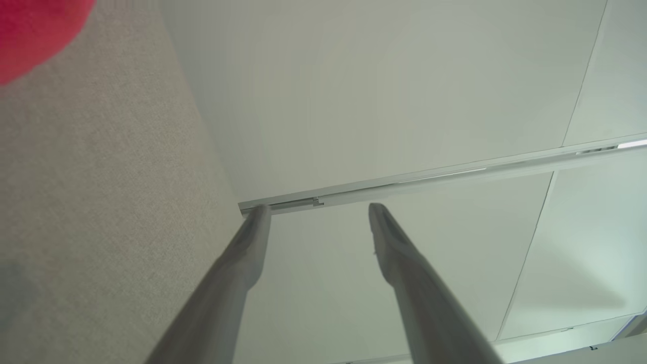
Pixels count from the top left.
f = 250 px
Give me the range from the camera to pixel (124, 77). 8.0 in
Distance between pixel (462, 207) and pixel (249, 88) please 28.0 in
What's the range from the camera to pixel (125, 61)? 8.2 in
How far is pixel (186, 33) from where the picture was taken? 20.4 in
So how far away from us is pixel (462, 207) in this picture? 30.7 in
Is it pixel (431, 205) or pixel (249, 88) that's farther from the camera? pixel (431, 205)
What's the camera's distance to pixel (494, 145)? 26.8 in
